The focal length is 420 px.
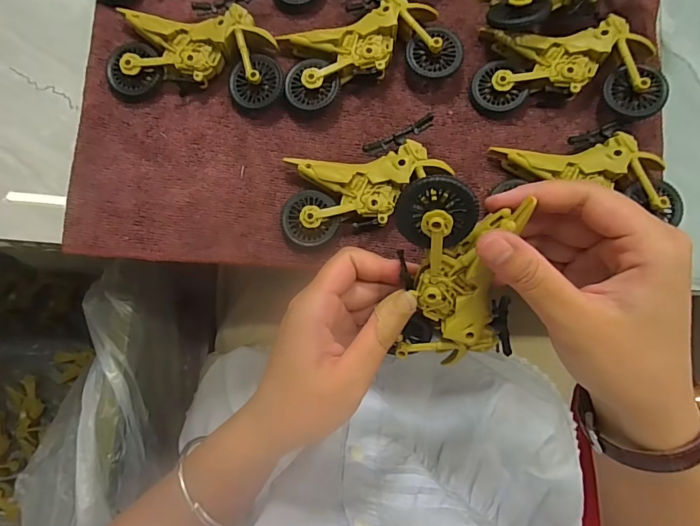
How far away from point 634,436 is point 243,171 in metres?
0.261

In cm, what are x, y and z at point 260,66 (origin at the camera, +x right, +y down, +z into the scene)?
(-5.9, -12.9, 27.7)

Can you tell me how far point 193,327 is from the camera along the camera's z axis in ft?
1.722

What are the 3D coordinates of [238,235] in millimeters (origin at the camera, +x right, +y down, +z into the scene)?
(-74, -18, 276)

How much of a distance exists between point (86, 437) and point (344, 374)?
10.98 inches

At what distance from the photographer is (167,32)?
0.270m

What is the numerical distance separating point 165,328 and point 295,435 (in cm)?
30.7

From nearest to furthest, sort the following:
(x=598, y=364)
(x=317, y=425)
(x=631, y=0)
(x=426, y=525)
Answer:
1. (x=598, y=364)
2. (x=317, y=425)
3. (x=426, y=525)
4. (x=631, y=0)

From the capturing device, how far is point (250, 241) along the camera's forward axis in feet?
0.904

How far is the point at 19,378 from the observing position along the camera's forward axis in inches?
26.29

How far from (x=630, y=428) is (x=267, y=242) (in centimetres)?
21.9

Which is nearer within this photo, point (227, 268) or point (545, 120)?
point (545, 120)

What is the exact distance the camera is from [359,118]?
28.9cm

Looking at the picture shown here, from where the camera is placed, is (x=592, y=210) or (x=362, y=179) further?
(x=362, y=179)

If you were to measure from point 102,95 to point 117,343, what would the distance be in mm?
209

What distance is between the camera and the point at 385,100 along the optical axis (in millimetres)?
292

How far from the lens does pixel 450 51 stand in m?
0.283

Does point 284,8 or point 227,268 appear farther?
point 227,268

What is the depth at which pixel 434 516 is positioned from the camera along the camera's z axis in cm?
27.6

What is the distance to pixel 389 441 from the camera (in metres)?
0.346

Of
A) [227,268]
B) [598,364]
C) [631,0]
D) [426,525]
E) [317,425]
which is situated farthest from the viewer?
[227,268]

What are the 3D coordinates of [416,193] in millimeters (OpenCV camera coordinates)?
(30, -31, 192)

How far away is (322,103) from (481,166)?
0.115 metres
